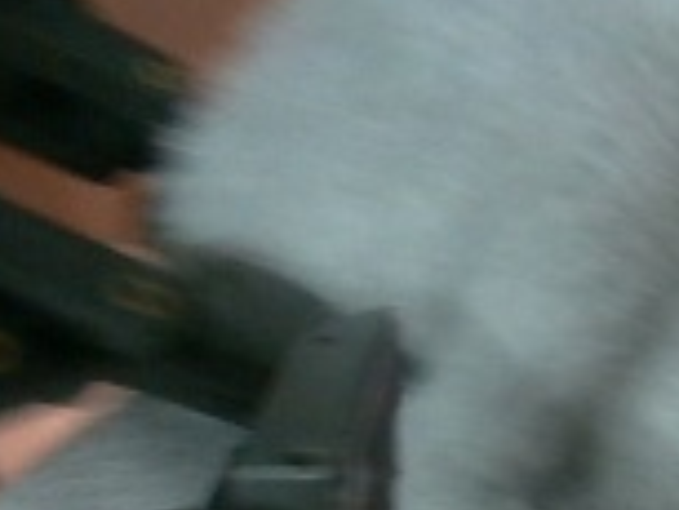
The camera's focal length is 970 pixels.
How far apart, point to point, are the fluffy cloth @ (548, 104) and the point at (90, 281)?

~7.2 centimeters

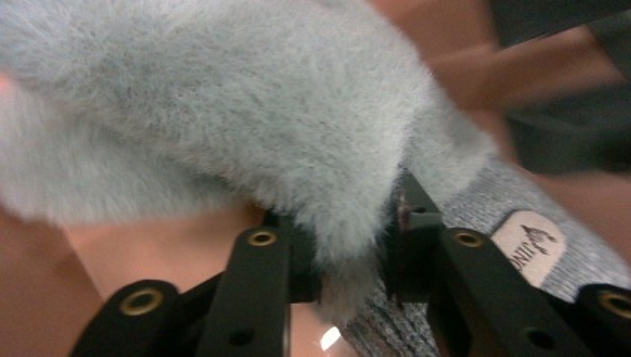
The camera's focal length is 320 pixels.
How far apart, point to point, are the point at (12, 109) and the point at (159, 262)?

~7.1 centimeters

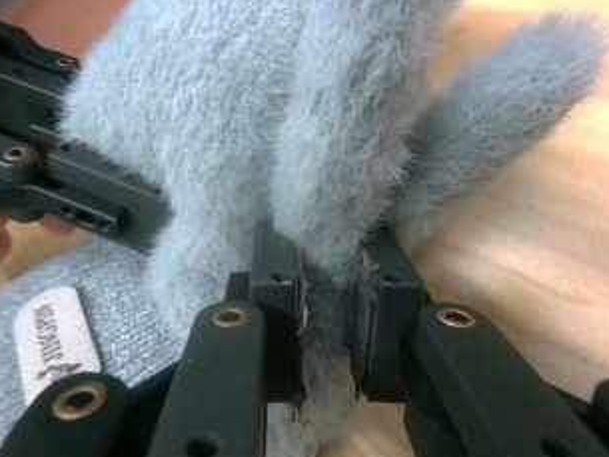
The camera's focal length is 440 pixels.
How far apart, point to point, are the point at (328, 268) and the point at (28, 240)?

~21.0 centimeters

